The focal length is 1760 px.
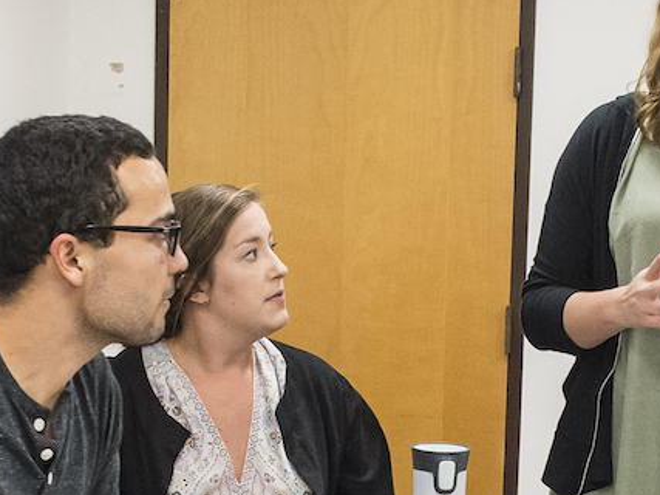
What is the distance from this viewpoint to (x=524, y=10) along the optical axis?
183 inches

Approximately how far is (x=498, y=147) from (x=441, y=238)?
292 mm

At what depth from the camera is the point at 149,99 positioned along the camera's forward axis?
498 centimetres

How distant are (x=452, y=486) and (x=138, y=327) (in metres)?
0.42

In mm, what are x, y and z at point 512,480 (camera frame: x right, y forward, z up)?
(494, 4752, -627)

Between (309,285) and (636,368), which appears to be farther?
(309,285)

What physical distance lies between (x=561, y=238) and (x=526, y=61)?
7.56 ft

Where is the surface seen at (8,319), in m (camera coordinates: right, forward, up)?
(-0.37, 2.05, -0.08)

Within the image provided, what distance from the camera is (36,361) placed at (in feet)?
6.72

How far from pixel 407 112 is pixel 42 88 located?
102 cm

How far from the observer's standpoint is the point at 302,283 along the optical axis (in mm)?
4867

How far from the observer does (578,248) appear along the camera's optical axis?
2424mm

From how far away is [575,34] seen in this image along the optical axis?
4659mm

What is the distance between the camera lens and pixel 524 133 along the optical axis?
4.68 m

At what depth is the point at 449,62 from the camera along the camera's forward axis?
15.5 feet

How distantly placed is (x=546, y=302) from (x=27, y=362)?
0.71 meters

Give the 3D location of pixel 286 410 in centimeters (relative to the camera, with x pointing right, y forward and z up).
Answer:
(-6, 265, -24)

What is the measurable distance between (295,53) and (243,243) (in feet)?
7.56

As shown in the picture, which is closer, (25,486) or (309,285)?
(25,486)

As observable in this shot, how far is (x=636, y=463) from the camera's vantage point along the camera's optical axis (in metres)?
2.31
